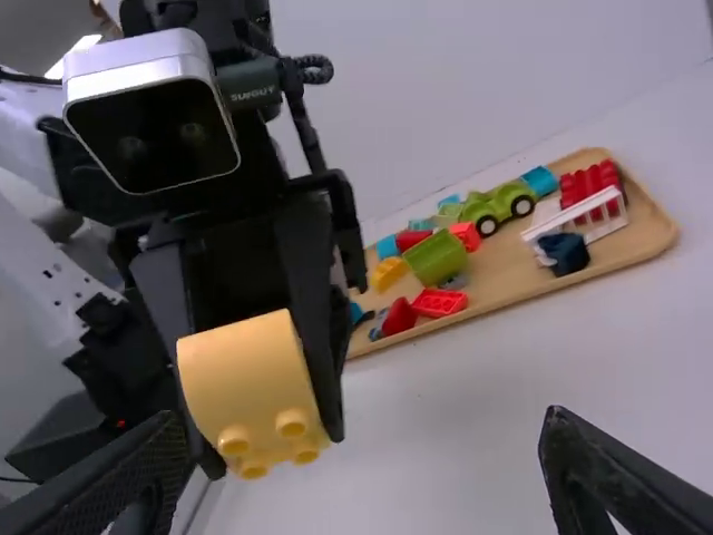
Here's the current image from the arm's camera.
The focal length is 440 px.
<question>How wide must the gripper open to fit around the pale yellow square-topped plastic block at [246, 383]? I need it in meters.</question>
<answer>0.033 meters</answer>
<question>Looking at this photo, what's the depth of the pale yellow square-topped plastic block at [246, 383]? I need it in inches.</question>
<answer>4.7 inches</answer>
